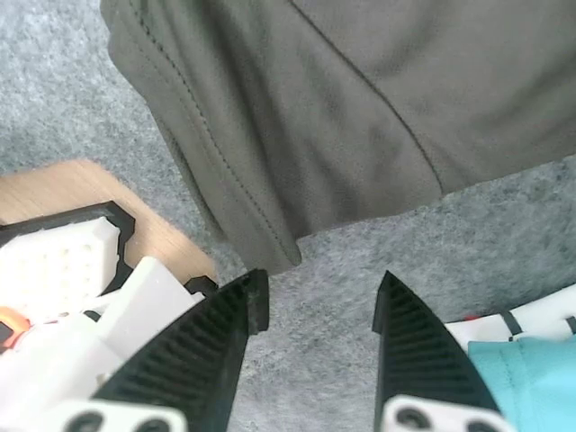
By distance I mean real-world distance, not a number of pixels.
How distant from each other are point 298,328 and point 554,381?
0.357 ft

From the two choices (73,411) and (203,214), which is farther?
(203,214)

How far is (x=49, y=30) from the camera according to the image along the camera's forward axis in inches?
5.70

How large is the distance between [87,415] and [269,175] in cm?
11.1

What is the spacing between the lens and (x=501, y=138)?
0.518ft

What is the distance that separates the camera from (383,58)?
14.6 centimetres

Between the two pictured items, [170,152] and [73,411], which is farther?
[170,152]

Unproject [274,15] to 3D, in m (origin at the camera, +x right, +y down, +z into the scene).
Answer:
(-0.003, -0.067, 0.140)

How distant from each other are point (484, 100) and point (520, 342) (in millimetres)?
95

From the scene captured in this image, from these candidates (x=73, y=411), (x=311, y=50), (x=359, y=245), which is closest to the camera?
(x=73, y=411)

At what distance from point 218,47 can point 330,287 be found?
115mm

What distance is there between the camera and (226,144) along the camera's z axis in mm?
160

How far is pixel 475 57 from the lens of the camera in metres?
0.145

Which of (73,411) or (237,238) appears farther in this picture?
(237,238)

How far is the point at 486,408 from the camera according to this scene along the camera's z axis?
0.080 m

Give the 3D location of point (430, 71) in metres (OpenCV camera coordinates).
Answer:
(0.052, -0.051, 0.147)

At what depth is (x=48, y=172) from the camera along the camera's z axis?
0.562 ft

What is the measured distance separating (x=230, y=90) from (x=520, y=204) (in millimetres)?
127

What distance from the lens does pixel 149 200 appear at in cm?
17.5

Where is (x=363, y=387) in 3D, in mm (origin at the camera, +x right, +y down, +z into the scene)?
(43, 96, 225)

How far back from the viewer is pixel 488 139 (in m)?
0.158

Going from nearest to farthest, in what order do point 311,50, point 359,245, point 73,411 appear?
1. point 73,411
2. point 311,50
3. point 359,245

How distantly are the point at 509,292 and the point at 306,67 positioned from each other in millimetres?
139
